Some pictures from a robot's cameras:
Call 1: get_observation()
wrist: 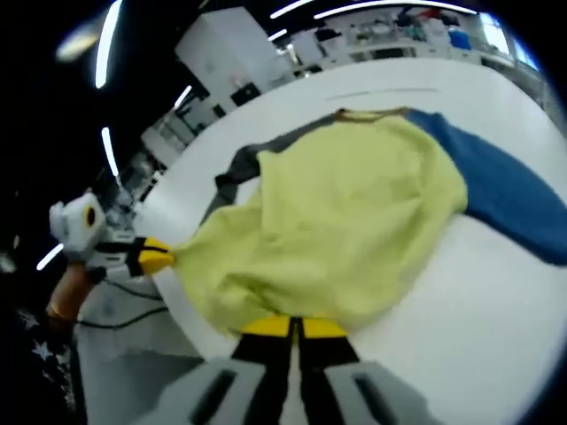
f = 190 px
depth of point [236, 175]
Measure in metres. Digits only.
0.328
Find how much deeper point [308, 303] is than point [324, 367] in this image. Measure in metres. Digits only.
0.057
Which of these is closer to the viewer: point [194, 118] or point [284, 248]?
point [284, 248]
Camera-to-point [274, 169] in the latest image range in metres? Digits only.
0.249
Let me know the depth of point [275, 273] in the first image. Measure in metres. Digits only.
0.134
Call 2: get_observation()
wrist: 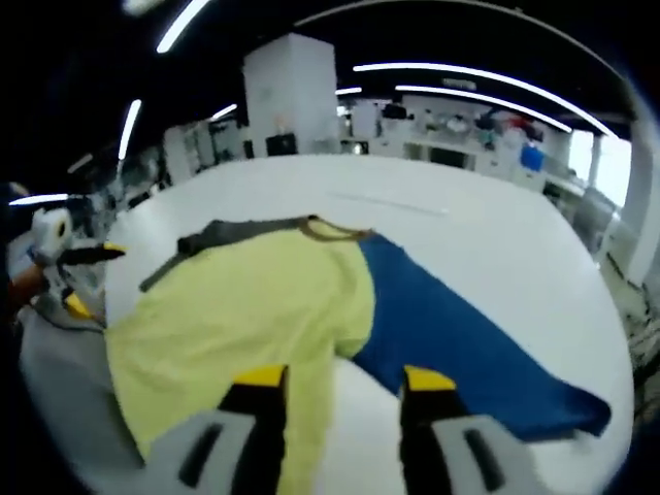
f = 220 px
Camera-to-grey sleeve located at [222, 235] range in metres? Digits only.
0.370
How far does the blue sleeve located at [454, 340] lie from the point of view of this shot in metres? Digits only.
0.179
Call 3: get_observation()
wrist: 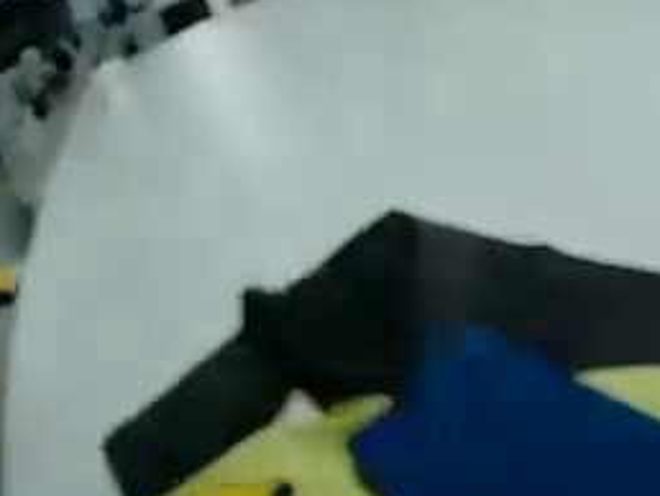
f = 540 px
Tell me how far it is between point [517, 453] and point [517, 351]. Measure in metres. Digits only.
0.053
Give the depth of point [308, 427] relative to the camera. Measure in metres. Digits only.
0.240
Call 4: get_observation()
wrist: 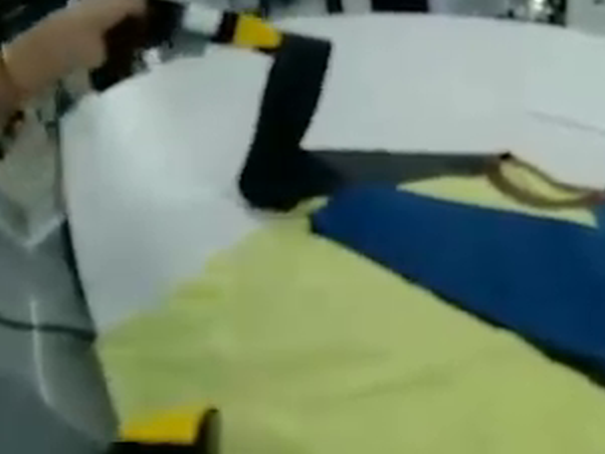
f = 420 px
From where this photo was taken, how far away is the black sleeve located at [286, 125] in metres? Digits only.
0.403
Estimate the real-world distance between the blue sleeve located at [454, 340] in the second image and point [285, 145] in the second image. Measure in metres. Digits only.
2.800
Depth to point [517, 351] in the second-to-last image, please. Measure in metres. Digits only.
0.226
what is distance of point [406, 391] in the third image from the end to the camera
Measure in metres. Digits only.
0.081
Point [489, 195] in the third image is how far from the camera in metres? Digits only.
0.337
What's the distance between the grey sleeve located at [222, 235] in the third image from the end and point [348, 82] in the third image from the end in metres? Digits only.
6.188
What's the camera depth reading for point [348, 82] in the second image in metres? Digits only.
4.187
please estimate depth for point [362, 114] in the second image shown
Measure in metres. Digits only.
1.990
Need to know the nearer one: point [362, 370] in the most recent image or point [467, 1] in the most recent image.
point [362, 370] in the most recent image
